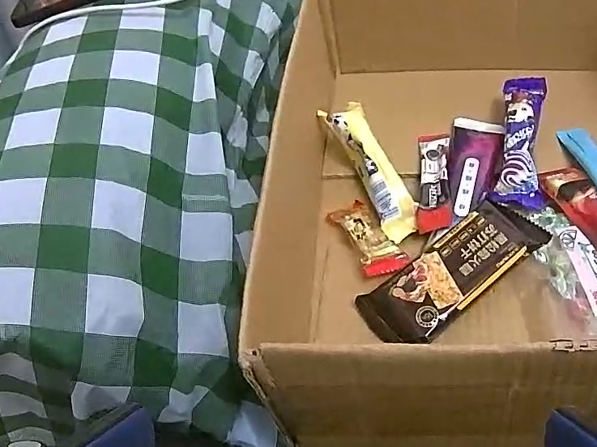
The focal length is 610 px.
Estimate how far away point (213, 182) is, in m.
0.371
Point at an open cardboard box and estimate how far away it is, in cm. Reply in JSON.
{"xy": [531, 403], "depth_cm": 26.6}
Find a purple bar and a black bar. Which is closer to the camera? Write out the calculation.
Purple bar: at (520, 145), depth ≈ 40.7 cm
Black bar: at (450, 270), depth ≈ 35.8 cm
Compare the depths: 35.8 < 40.7
Closer to the camera: black bar
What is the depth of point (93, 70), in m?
0.357
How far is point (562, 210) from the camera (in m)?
0.392
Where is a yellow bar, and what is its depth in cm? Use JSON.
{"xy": [369, 173], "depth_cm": 40.9}
